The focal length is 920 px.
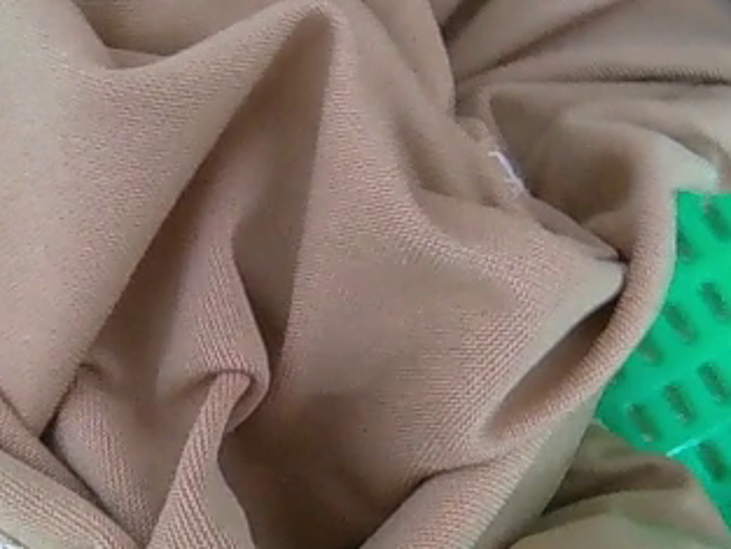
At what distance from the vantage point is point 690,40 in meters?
0.132

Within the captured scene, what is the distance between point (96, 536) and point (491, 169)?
0.211ft

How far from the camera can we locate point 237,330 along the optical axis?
95mm

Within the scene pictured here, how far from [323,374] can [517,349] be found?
21 mm

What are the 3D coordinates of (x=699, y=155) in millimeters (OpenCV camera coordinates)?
(44, -15, 130)

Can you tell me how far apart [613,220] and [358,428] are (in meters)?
0.042

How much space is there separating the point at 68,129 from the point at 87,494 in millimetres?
37

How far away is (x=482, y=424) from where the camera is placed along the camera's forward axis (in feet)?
0.321

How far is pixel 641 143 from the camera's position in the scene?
123 mm

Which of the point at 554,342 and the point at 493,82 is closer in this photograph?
the point at 554,342

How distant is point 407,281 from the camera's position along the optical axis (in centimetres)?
9.7

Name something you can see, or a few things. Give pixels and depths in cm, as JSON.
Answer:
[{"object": "inside-out t-shirt", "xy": [209, 293], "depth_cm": 9.6}]

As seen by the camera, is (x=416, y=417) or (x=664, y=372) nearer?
(x=416, y=417)

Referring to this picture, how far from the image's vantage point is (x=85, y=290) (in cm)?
9.1

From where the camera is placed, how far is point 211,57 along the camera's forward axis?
0.090m

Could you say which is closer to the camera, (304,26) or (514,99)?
(304,26)

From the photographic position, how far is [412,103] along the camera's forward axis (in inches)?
4.23

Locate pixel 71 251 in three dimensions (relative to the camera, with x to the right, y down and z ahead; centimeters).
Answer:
(-2.9, -0.2, 9.0)
